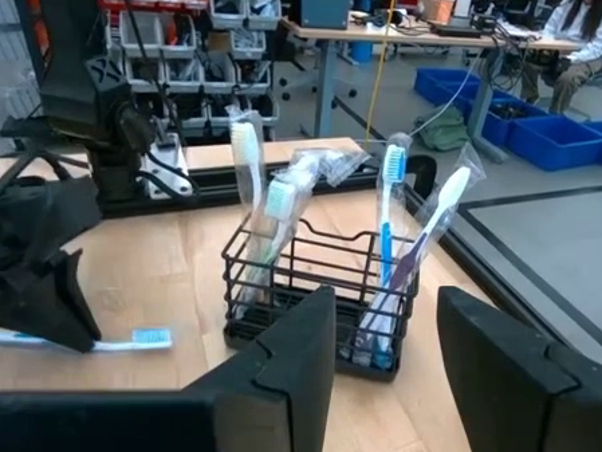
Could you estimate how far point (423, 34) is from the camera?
213 centimeters
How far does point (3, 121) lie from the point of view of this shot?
250 centimeters
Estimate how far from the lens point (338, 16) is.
197 centimeters
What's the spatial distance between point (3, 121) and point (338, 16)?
190 centimeters
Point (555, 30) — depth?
294 centimeters
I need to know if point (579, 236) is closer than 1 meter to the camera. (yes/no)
No
